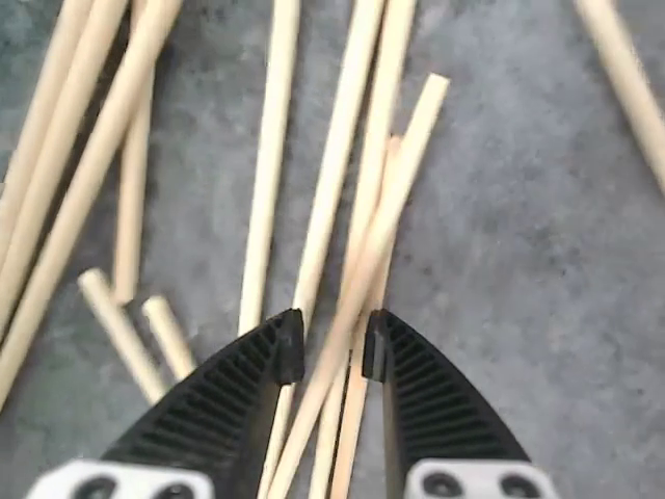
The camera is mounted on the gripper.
From where the picture was taken, the chopstick at 390,203 is about 11 cm away.
Measured from the camera, the point at 191,145 is 11 cm away.
The point at 150,36 sits 10 cm from the camera.
Between the point at 391,32 and the point at 124,408, the greater distance from the camera belongs to the point at 124,408.
Measured in 3D, the distance from the chopstick at 390,203 to the point at 153,215 is 6 cm.
The z-distance from the camera to the point at 153,215 is 12 cm.
